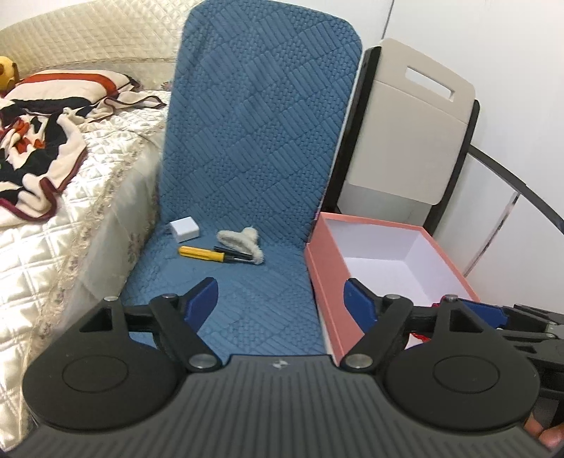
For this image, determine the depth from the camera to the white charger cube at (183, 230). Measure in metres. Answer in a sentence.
From the viewpoint of this photo, the white charger cube at (183, 230) is 0.571 metres away.
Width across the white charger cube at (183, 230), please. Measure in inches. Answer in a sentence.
Edge to edge, the white charger cube at (183, 230) spans 2.5 inches.
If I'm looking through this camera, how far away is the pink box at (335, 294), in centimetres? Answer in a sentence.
The pink box at (335, 294) has a depth from the camera of 45.1 centimetres.
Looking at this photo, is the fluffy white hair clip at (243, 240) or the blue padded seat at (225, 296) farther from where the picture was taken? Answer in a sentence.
In terms of distance to the camera, between the fluffy white hair clip at (243, 240) and the blue padded seat at (225, 296) the larger belongs to the fluffy white hair clip.
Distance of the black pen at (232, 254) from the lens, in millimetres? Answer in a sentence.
The range from the camera to the black pen at (232, 254) is 561 millimetres.
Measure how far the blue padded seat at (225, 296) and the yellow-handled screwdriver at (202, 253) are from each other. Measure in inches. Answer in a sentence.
The Euclidean distance from the blue padded seat at (225, 296) to the yellow-handled screwdriver at (202, 253) measures 4.5 inches.
